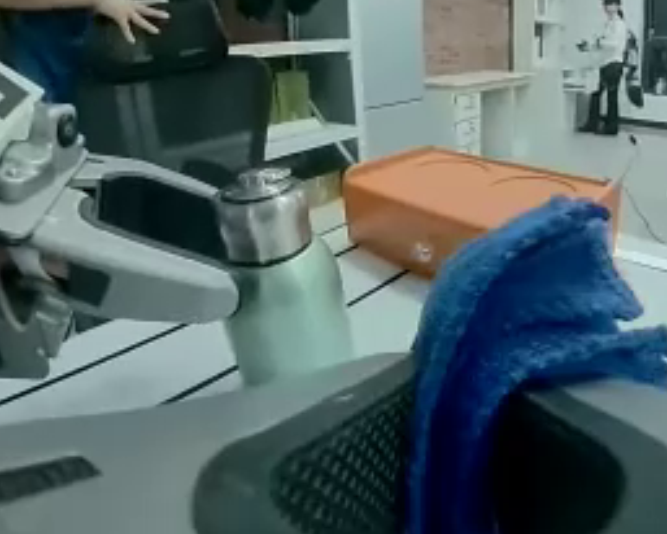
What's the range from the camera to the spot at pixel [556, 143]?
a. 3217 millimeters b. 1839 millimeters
a. 3217 millimeters

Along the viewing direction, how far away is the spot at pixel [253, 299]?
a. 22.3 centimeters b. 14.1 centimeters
a. 22.3 centimeters

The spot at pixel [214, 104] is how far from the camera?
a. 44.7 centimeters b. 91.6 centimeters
b. 91.6 centimeters

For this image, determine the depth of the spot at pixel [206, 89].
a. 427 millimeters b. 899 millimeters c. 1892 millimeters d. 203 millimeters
b. 899 millimeters

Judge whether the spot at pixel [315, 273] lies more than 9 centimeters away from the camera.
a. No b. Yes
b. Yes

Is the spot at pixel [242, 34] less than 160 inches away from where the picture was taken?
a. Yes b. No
a. Yes

